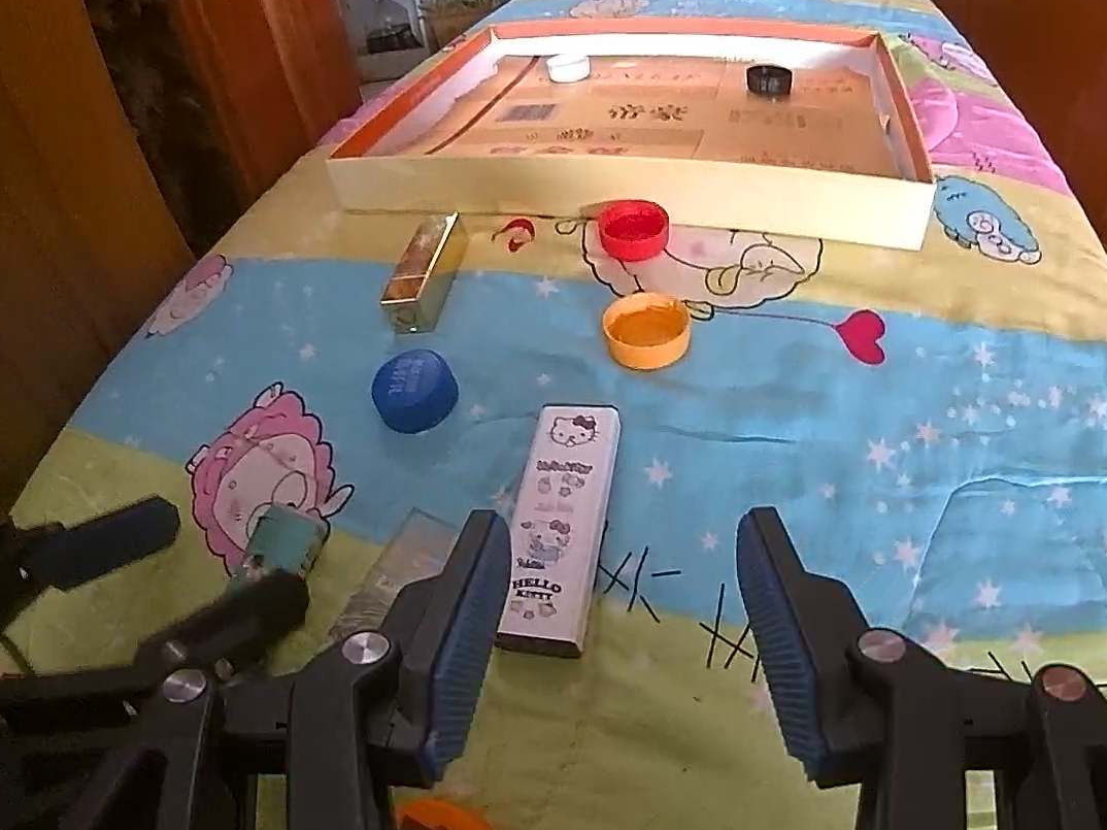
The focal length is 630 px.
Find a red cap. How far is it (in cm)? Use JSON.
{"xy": [632, 230], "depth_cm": 27.4}
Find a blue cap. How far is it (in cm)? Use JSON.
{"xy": [414, 388], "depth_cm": 20.7}
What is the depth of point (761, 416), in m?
0.204
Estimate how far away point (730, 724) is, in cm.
13.7
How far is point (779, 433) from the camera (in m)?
0.198
